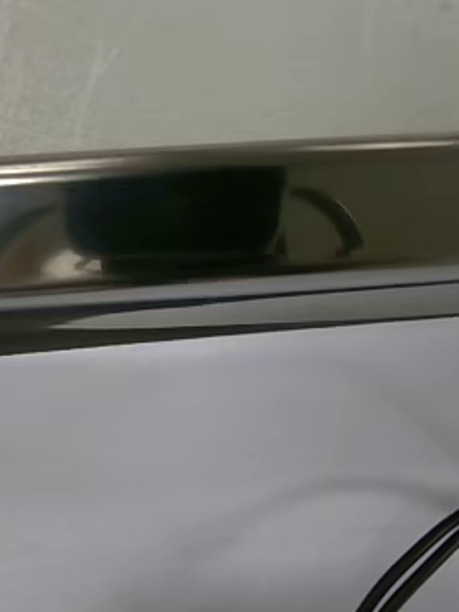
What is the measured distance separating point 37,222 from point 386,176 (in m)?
0.032

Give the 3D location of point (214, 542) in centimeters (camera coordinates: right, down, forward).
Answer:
(-0.2, 3.6, 10.7)

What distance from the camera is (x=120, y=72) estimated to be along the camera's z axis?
95mm

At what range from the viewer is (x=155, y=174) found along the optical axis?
0.222ft

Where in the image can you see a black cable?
(419, 577)

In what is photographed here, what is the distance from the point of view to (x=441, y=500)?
0.109 m

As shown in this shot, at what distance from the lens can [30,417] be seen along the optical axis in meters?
0.101

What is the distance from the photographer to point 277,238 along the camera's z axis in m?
0.070

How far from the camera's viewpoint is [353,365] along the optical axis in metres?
0.103

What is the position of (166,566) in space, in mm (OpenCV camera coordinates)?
(-10, 39, 107)

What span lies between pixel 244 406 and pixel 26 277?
4.3cm

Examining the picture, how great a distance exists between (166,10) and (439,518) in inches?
3.23

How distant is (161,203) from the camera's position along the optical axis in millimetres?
68

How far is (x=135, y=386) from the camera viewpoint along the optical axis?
10.1 cm

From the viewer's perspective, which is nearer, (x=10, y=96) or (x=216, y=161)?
(x=216, y=161)

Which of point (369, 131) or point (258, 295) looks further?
point (369, 131)

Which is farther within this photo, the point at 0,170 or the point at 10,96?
the point at 10,96

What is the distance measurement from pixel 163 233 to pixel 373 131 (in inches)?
1.68
